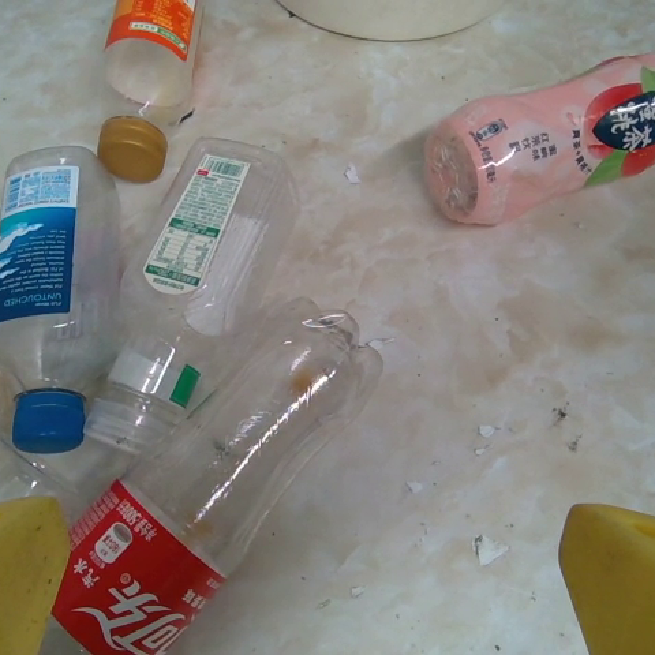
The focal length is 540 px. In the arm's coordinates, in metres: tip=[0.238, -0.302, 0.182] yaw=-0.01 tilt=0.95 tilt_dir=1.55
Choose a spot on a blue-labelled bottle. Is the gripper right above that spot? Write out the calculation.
Blue-labelled bottle: pixel (52, 306)
Going straight down, the gripper lands at: (301, 585)
Gap right in the image ≈ -0.117 m
Gap up in the image ≈ 0.111 m
Image right, in the arm's axes = (cos(yaw), sin(yaw)) = (cos(-0.01), sin(-0.01)) = (1.000, -0.010)
Image up, in the arm's axes = (-sin(yaw), cos(yaw)) = (0.010, 1.000)
Move = gap right · image right + gap up · image up = -0.117 · (1.000, -0.010) + 0.111 · (0.010, 1.000) = (-0.116, 0.112) m
Goal = tip + move = (0.238, -0.302) + (-0.116, 0.112) = (0.122, -0.190) m
Length of the move = √((-0.116)² + 0.112²) = 0.161 m
Lined up (within 0.02 m)? 0.161 ≥ 0.02, so no
